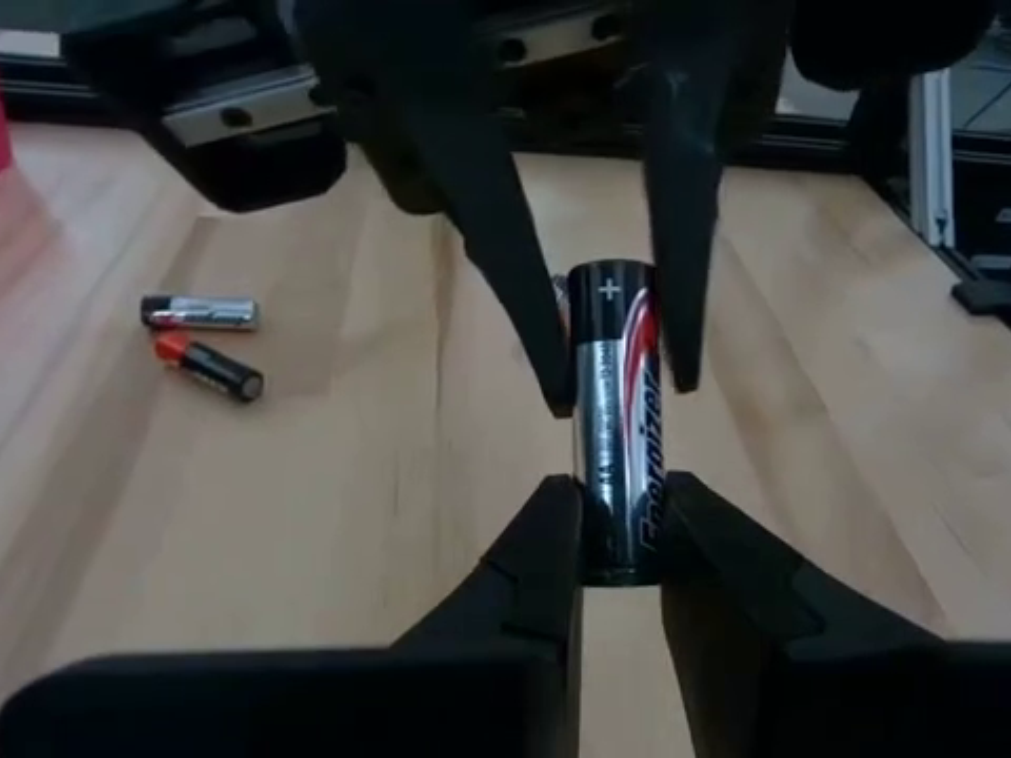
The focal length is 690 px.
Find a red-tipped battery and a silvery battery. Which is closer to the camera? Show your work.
Red-tipped battery: at (184, 354), depth ≈ 28.6 cm
Silvery battery: at (613, 316), depth ≈ 10.8 cm
Comparison: 10.8 < 28.6
Closer to the camera: silvery battery
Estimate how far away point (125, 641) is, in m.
0.206
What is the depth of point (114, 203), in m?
0.391
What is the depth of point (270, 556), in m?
0.233
